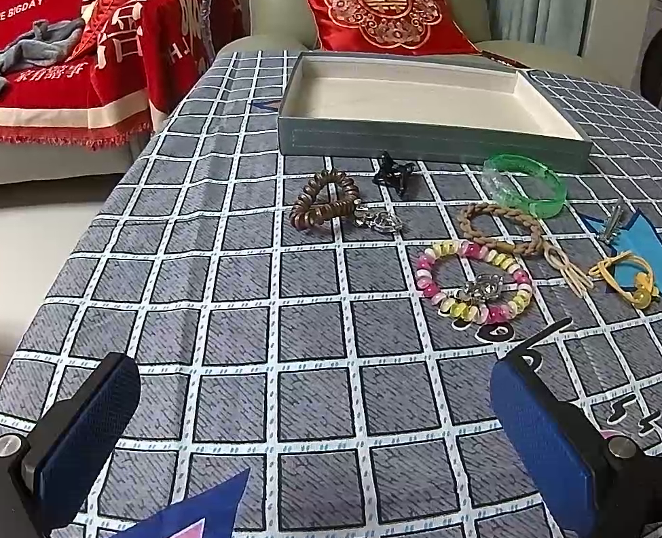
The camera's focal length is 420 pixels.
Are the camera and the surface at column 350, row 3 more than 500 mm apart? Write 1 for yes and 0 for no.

1

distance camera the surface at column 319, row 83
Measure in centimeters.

46.7 cm.

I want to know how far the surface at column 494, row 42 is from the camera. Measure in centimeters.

104.0 cm.

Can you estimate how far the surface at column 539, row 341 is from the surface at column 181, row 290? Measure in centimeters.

20.7 cm.

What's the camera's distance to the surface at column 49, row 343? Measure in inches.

7.7 in.

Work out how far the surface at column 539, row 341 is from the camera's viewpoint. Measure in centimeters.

21.1 cm.

